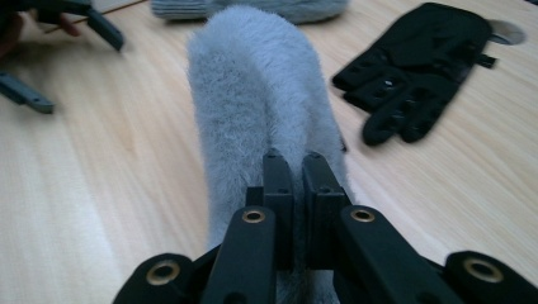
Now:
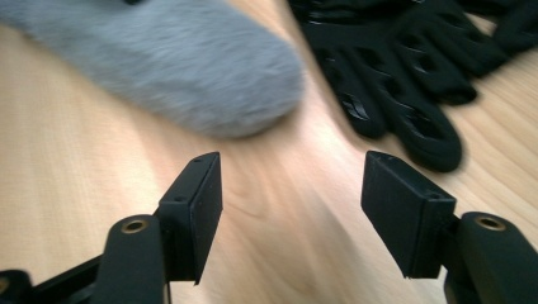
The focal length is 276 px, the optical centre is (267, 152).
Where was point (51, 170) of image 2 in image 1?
[20, 252]
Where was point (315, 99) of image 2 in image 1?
hidden
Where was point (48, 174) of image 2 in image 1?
[18, 256]
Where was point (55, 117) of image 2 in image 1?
[24, 203]
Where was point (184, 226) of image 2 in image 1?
on the gripper
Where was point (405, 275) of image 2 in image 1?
on the gripper
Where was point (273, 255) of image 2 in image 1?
out of view
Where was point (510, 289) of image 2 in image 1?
on the gripper
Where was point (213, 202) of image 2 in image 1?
on the gripper
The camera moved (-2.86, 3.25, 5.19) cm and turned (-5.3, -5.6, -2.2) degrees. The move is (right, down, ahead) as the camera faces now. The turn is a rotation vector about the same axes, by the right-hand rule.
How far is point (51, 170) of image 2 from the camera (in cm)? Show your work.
Match in image 1: (20, 252)
Lens distortion: small
Corrected for the turn = (20, 252) rotated by (5.3, 5.6, 2.2) degrees = (67, 210)
Disparity in y = 210 − 170 = 40 px
Pixels from centre = 210 − 152 = 58 px
Depth = (focal length × move down − pixels from centre × move ahead) ÷ disparity = (276 × 3.25 − 58 × 5.19) ÷ 40 = (897 − 301.02) ÷ 40 = 595.98 ÷ 40 = 14.9 cm
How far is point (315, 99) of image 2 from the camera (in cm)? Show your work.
Match in image 1: hidden, so can't triangulate
Depth ≈ 15.8 cm
